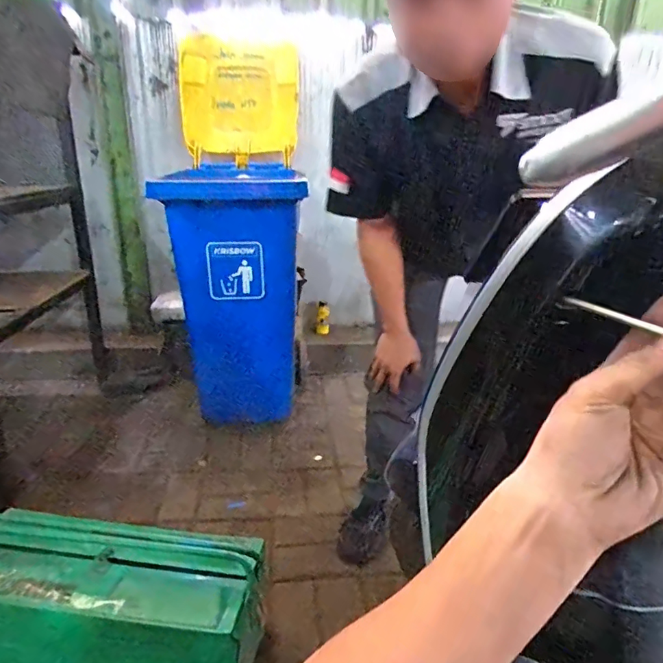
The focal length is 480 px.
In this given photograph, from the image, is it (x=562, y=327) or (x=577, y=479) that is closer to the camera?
(x=577, y=479)

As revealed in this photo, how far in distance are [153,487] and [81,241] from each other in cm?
109.1

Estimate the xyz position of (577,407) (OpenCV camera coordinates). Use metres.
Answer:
(0.126, 0.039, 0.244)

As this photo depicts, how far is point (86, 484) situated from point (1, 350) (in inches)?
32.25

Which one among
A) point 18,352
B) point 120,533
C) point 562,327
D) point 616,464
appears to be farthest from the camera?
point 18,352

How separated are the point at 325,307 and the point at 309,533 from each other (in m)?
1.13

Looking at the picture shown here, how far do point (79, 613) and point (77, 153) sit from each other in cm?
154.9

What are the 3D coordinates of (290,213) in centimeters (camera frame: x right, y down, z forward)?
(-12.6, -36.4, 147.2)

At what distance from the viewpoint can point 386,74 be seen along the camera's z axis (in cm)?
72.2

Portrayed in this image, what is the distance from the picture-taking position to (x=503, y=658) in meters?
0.23

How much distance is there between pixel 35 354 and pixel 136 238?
2.154 feet

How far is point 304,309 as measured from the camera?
226.5cm

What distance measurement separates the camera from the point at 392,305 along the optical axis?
3.578 feet

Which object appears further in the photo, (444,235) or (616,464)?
(444,235)

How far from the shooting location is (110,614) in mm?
840

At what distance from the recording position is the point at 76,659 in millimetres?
842

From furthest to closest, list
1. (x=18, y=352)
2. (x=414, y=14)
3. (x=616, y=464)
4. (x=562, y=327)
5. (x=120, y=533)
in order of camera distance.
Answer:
(x=18, y=352) > (x=120, y=533) > (x=414, y=14) > (x=562, y=327) > (x=616, y=464)

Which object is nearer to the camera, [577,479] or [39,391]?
[577,479]

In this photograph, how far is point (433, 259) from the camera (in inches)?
39.45

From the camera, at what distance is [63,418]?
2087 millimetres

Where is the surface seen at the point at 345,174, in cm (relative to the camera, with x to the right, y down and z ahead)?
(2.6, -28.7, 87.1)

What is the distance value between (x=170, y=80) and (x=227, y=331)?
1078mm

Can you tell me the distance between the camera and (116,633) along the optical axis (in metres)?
0.86
